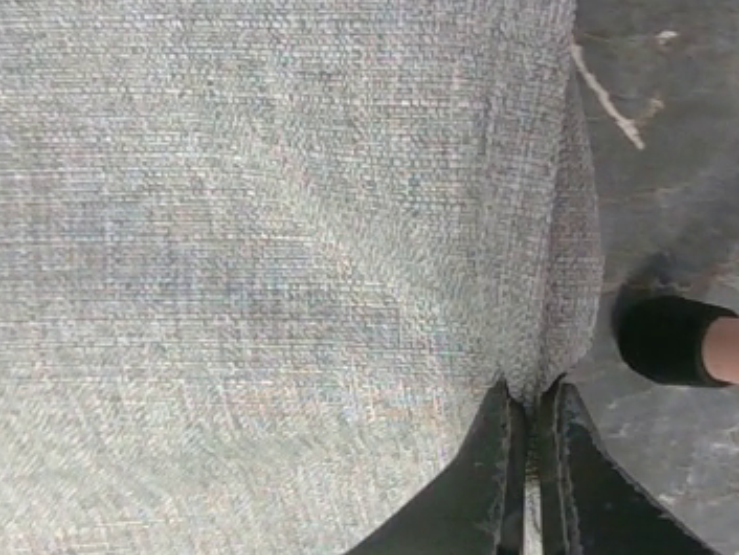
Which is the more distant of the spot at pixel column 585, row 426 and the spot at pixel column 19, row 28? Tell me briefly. The spot at pixel column 19, row 28 is further away.
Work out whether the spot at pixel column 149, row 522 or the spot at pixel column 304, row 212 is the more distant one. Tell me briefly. The spot at pixel column 149, row 522, I'd say.
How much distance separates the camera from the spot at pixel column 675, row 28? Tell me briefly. Its depth is about 18 centimeters.
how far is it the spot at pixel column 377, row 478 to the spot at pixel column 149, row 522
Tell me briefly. The distance is about 5 centimeters.
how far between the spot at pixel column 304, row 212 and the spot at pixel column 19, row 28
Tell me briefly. It comes to 6 centimeters.
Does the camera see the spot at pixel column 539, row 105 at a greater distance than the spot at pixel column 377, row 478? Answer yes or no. no
